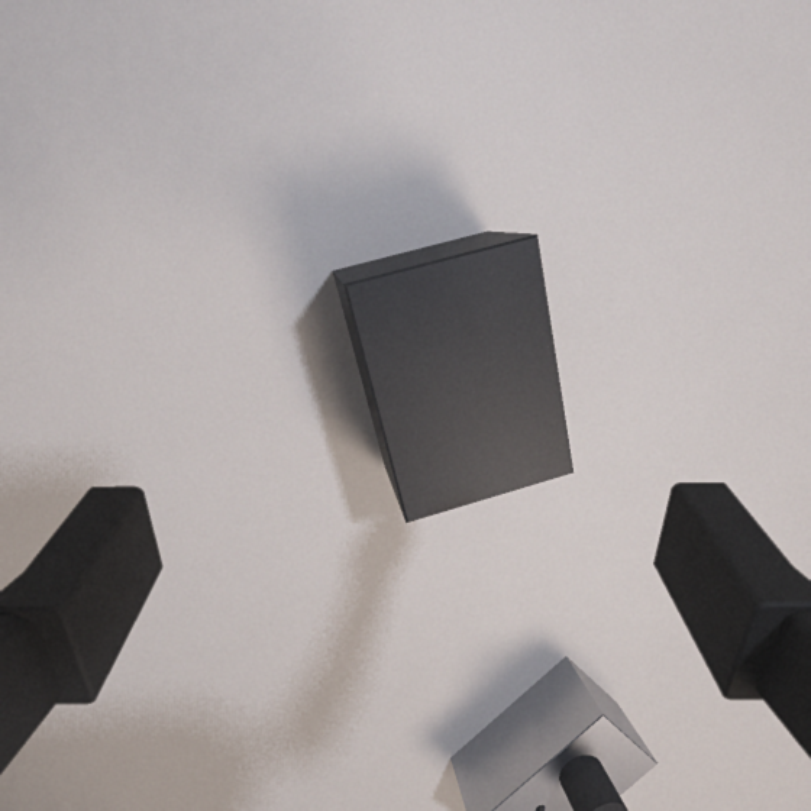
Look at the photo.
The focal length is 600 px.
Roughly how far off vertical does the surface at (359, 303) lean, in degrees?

89

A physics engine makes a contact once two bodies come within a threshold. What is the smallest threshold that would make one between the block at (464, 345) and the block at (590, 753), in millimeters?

126

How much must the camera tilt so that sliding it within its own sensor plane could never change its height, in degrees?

20

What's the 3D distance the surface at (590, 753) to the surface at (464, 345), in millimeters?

203

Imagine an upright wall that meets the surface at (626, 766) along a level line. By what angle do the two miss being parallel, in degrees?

90

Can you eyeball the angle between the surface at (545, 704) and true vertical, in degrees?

0

